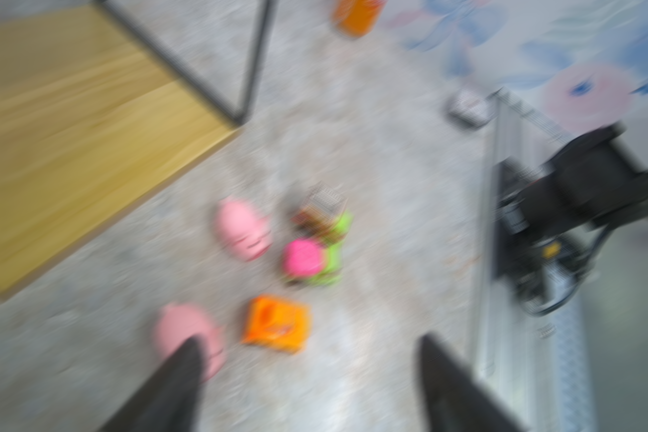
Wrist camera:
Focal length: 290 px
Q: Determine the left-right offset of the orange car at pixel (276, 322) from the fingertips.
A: 2.1 centimetres to the left
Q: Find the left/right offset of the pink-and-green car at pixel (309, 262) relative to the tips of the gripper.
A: 0.1 centimetres to the right
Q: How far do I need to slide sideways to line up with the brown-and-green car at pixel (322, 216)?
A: 1.2 centimetres to the right
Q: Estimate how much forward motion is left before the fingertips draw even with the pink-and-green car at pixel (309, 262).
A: Roughly 11.0 centimetres
